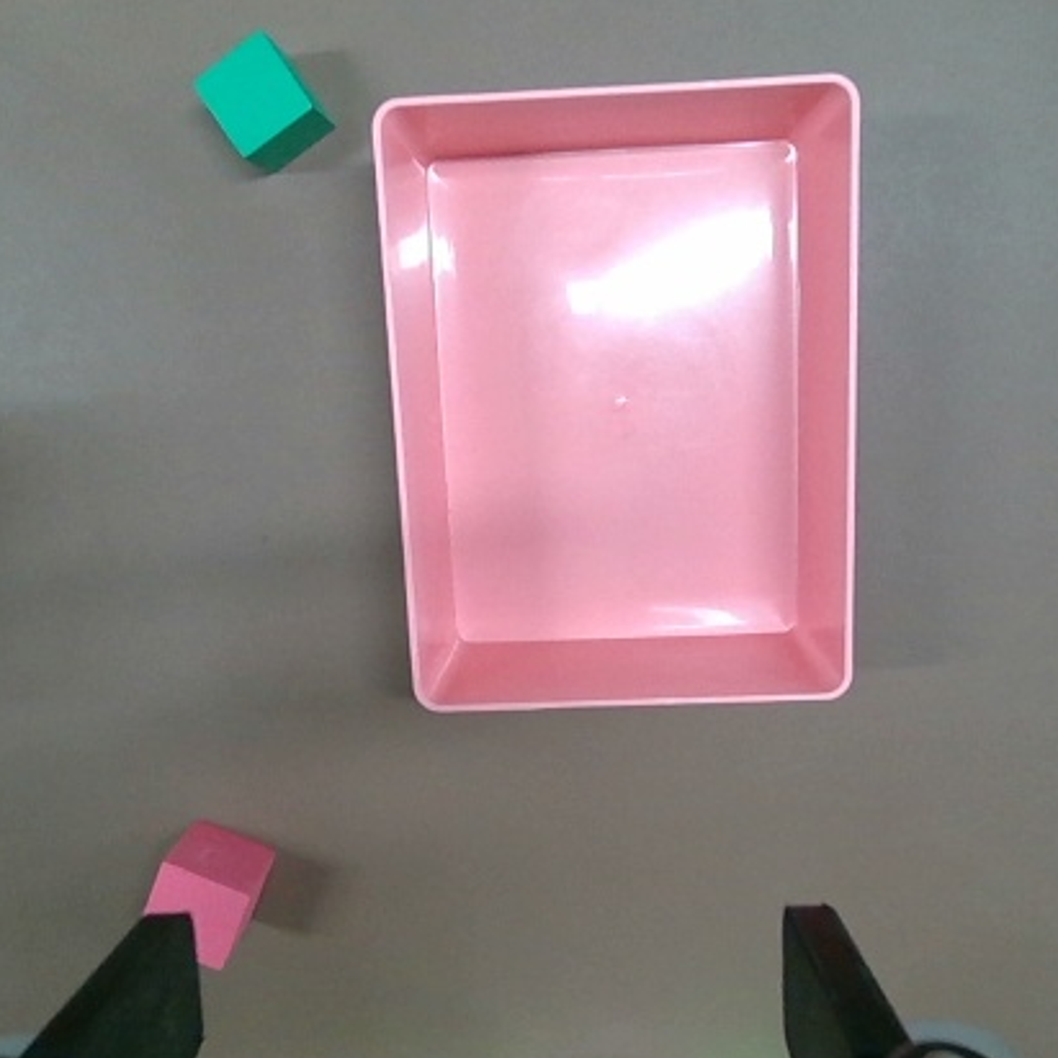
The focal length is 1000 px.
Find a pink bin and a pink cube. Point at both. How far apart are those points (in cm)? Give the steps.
Pink bin: pixel (621, 261), depth ≈ 60.2 cm
Pink cube: pixel (217, 871), depth ≈ 65.1 cm
Difference across the image ≈ 46.6 cm
Depth difference = 65.1 − 60.2 = 4.9 cm
Straight-line distance = √(difference across the image² + depth difference²) = √(46.6² + 4.9²) = 46.9 cm
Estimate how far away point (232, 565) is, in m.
0.650
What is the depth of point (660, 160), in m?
0.589
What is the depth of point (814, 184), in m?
0.556
